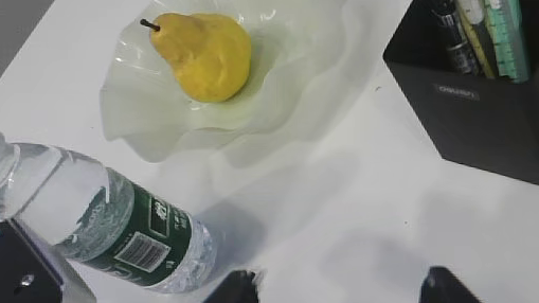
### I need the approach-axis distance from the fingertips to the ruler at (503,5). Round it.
~16 centimetres

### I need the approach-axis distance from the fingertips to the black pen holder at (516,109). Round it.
~12 centimetres

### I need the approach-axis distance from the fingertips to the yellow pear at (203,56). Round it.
~32 centimetres

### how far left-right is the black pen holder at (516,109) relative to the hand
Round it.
right 8 centimetres

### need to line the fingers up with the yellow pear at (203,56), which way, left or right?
left

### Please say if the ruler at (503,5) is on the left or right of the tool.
right

